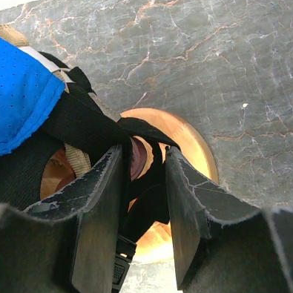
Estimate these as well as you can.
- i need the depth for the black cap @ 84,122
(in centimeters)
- 12.7 centimetres
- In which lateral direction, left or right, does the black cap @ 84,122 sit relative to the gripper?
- left
